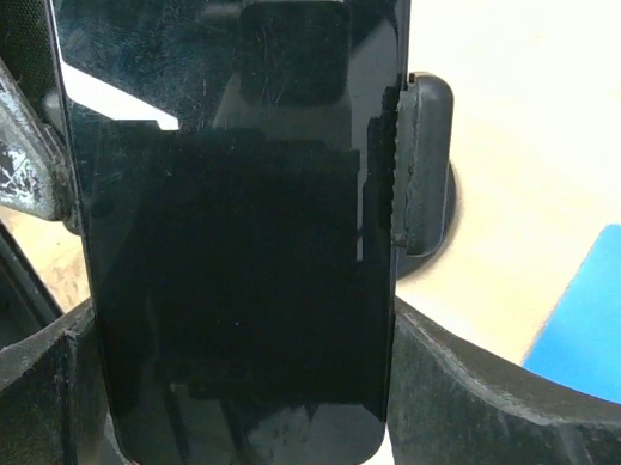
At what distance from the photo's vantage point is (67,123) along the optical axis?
103mm

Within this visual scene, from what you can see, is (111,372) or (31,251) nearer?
(111,372)

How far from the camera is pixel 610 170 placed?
12.00 inches

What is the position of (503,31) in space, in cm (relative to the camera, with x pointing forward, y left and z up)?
(33.7, -11.7, 12.3)

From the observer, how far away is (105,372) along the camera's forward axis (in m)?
0.121

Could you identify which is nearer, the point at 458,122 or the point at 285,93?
the point at 285,93

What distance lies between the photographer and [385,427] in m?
0.134

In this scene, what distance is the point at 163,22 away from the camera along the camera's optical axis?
3.94 inches

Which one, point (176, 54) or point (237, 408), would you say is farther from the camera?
point (237, 408)

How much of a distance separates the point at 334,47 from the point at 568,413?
0.076 m

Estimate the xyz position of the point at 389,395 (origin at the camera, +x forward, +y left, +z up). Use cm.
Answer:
(13.3, -2.0, -4.1)

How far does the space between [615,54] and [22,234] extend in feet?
1.482

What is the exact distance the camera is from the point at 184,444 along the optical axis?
0.422 feet

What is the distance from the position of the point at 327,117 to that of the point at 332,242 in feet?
0.089

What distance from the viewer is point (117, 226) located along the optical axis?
11.1cm

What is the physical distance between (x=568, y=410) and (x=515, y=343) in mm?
250

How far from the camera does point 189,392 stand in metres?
0.125

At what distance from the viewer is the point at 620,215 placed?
0.982 feet

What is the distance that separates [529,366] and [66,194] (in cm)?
26.6

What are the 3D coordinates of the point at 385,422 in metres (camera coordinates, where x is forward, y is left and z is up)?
(0.133, -0.019, -0.049)

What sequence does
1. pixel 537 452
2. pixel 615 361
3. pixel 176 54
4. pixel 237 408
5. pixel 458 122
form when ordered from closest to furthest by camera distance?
pixel 537 452 < pixel 176 54 < pixel 237 408 < pixel 615 361 < pixel 458 122

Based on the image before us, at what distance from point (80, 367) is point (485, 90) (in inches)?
11.78

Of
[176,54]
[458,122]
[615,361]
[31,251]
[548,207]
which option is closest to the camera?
[176,54]
